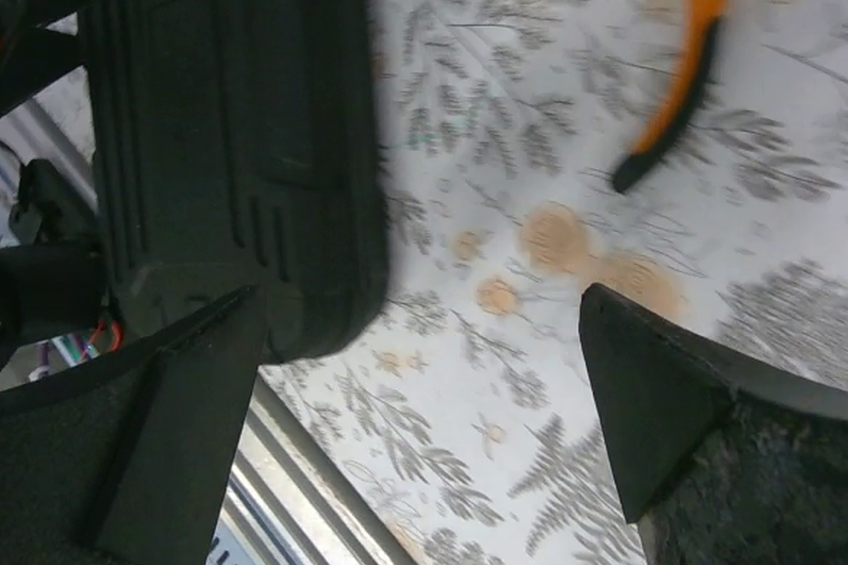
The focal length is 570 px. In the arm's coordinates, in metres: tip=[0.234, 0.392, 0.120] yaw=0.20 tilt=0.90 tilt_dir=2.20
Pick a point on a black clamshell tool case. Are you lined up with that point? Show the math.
Black clamshell tool case: at (232, 106)
Where the gripper would land if it went straight down: (544, 250)
Gap right in the image ≈ -0.112 m
Gap up in the image ≈ 0.061 m
Image right, in the arm's axes = (cos(yaw), sin(yaw)) = (cos(0.20), sin(0.20)) = (0.980, 0.199)
Image up, in the arm's axes = (-sin(yaw), cos(yaw)) = (-0.199, 0.980)
Move = gap right · image right + gap up · image up = -0.112 · (0.980, 0.199) + 0.061 · (-0.199, 0.980) = (-0.122, 0.037) m
Target = tip + move = (0.234, 0.392) + (-0.122, 0.037) = (0.112, 0.429) m
Distance to move = √((-0.122)² + 0.037²) = 0.127 m
Lined up (within 0.02 m)? 0.127 ≥ 0.02, so no
